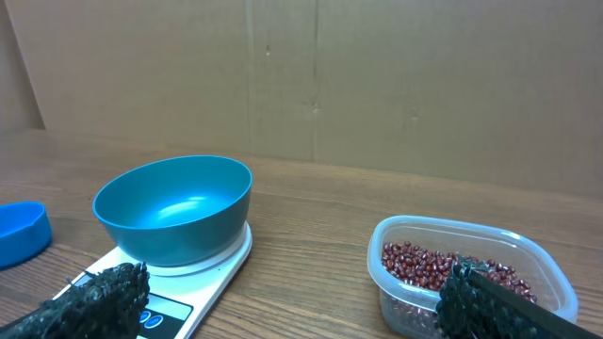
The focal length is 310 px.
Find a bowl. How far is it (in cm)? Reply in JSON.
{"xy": [171, 207], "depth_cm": 40.6}
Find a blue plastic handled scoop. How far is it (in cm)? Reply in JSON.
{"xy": [25, 234], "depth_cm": 36.8}
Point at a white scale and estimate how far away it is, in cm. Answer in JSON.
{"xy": [187, 286], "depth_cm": 31.2}
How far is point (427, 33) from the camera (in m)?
0.51
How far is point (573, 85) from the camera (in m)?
0.48
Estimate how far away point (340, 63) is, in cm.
57.2
